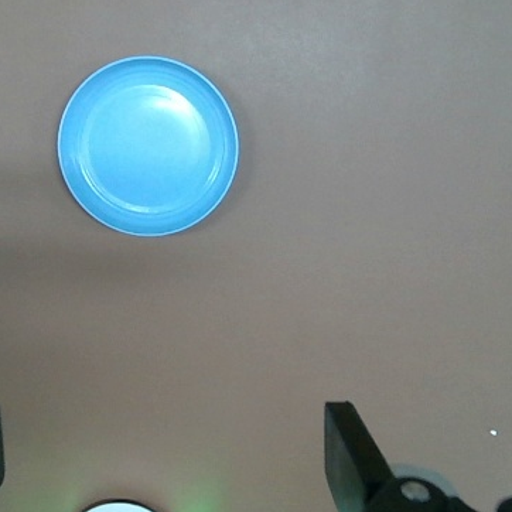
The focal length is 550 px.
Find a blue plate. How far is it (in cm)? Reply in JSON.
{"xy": [149, 137], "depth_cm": 61.5}
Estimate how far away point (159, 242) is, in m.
0.65
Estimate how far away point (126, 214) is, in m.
0.63
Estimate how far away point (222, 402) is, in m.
0.69
